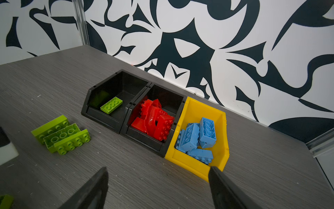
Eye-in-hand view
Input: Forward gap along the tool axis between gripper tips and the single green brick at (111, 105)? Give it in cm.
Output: 26.7 centimetres
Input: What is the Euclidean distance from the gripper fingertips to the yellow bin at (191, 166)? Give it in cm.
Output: 18.6 centimetres
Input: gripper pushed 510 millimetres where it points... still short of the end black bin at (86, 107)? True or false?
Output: false
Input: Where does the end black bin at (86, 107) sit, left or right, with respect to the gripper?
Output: left
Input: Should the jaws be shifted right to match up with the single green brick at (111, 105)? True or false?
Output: false
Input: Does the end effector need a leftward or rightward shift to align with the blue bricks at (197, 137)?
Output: right
